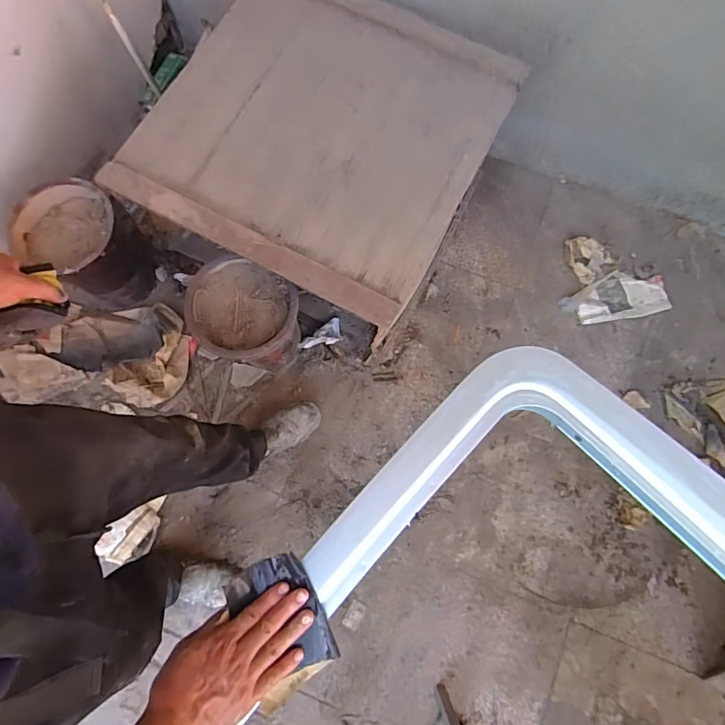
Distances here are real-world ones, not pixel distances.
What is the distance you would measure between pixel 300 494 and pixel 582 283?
3.332ft

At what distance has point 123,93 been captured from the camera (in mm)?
1366

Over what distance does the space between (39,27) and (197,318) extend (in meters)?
0.805

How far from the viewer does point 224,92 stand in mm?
1057

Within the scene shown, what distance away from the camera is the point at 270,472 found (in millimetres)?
1260

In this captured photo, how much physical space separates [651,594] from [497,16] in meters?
1.497

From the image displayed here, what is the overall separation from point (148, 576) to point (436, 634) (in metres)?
0.709

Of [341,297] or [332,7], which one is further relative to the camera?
[332,7]

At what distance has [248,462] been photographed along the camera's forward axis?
1086 mm

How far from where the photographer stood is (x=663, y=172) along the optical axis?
4.359 ft

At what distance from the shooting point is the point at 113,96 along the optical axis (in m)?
1.360

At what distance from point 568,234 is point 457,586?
1075mm

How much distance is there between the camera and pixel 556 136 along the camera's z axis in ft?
4.495

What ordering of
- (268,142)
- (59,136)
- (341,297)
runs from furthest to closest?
(59,136)
(268,142)
(341,297)

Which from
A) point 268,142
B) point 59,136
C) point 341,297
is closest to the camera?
point 341,297

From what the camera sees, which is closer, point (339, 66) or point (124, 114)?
point (339, 66)

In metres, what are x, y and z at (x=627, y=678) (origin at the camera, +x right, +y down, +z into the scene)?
(0.656, 0.783, 1.154)

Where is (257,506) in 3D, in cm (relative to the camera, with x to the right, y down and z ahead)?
(-28.0, 38.4, 124.1)

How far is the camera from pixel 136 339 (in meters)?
1.346

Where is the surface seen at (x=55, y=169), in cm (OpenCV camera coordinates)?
(-88.0, -55.2, 133.6)

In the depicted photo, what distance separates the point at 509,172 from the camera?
149.8 centimetres

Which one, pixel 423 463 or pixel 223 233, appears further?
pixel 223 233

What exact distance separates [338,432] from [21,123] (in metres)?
1.147
